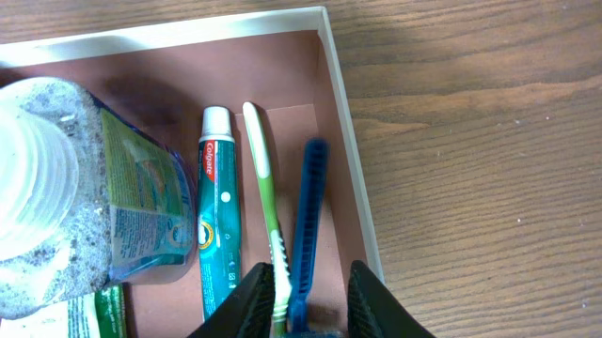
Q: State the distance between the gripper fingertips and the white cap at (216, 121). (in millimetres)
A: 123 millimetres
